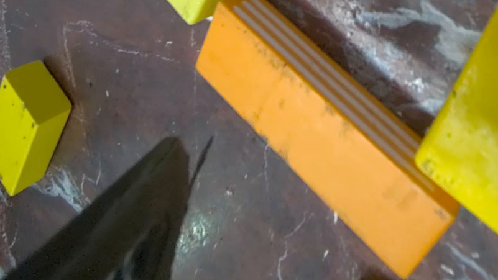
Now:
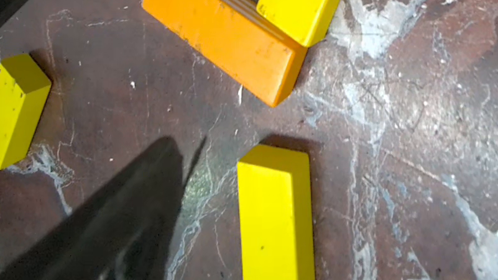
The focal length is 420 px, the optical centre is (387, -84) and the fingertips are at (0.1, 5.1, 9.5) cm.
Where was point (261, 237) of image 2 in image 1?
out of view
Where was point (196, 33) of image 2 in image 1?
[280, 134]
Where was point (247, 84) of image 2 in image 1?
[354, 223]
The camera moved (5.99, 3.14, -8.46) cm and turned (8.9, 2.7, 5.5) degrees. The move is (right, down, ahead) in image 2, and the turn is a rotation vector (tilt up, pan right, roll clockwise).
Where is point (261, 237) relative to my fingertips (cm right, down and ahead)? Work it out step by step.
Same point in image 1: out of view, so can't triangulate
Depth by eye ≈ 18.9 cm
Right of the camera ≈ -5.6 cm
Down from the camera ≈ 13.5 cm
Offset = (right, down, depth) - fingertips = (-5.6, 13.5, 18.9) - (0.1, 5.1, 9.5) = (-5.7, 8.4, 9.4) cm
Is that point where the fingertips would close? no
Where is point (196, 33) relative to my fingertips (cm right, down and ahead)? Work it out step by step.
Same point in image 1: (280, 134)
Lens distortion: small
With the camera's turn undone = (280, 134) rotated by (-8.9, -2.7, -5.5) degrees = (274, 240)
Disparity in y = 240 - 33 = 207 px
Pixels from centre = 240 - (-84) = 324 px
Depth = (focal length · move down - pixels from centre · move ahead) / disparity = (420 · 3.14 - 324 · (-8.46)) / 207 = (1318.8 - (-2741.04)) / 207 = 4059.84 / 207 = 19.6 cm
Right of the camera ≈ -8.9 cm
Down from the camera ≈ 5.1 cm
Offset = (right, down, depth) - fingertips = (-8.9, 5.1, 19.6) - (0.1, 5.1, 9.5) = (-9.0, 0.0, 10.1) cm
Is that point where the fingertips would close? no
